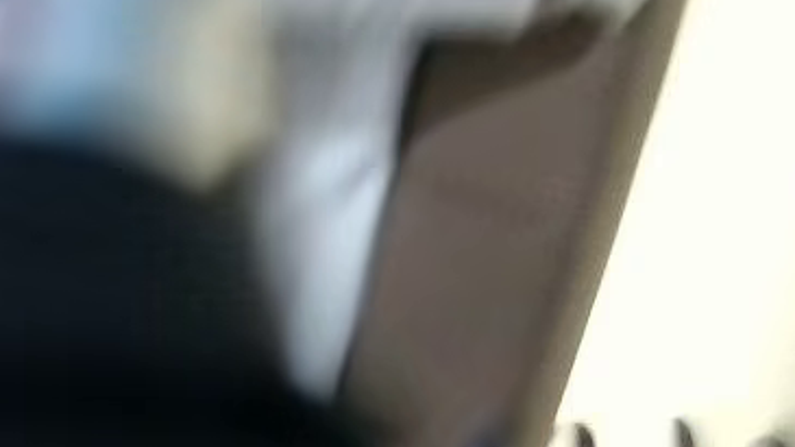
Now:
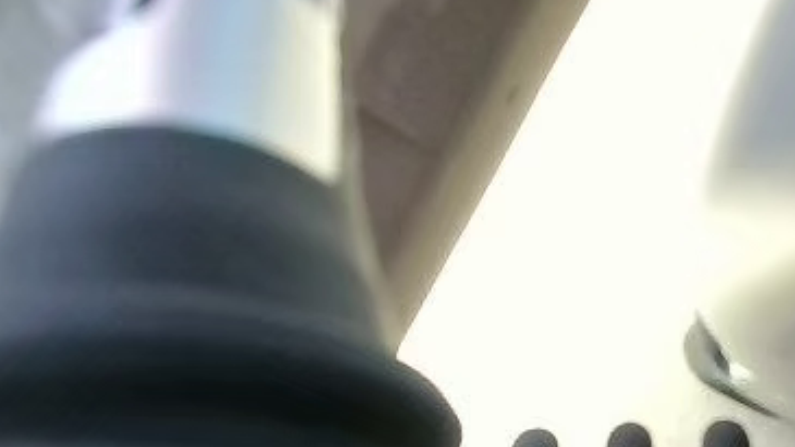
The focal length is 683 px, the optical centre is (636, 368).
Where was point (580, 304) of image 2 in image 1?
[737, 354]
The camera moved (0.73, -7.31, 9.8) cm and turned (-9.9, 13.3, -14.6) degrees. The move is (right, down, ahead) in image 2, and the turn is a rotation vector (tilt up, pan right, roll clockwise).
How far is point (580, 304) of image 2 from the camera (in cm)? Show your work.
Same point in image 1: (737, 354)
Lens distortion: small
With the camera's turn undone = (737, 354) rotated by (9.9, -13.3, 14.6) degrees = (595, 242)
Parallax in y = 242 − 304 = -62 px
Pixels from centre = 242 − 368 = -126 px
Depth = (focal length × move down − pixels from centre × move ahead) / parallax = (683 × (-7.31) − (-126) × 9.8) / (-62) = (-4992.73 − (-1234.8)) / (-62) = -3757.93 / (-62) = 60.6 cm
